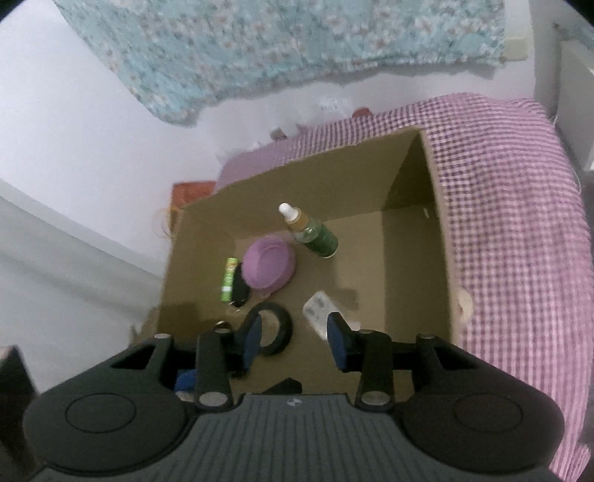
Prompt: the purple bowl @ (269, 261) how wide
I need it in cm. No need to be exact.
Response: It measures about 7 centimeters.

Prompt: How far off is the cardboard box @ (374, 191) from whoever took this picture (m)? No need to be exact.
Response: 0.28 meters, roughly.

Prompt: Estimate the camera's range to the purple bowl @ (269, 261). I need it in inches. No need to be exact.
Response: 14 inches or so.

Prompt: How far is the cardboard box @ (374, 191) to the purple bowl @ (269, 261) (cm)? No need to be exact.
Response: Roughly 16 centimeters in a straight line.

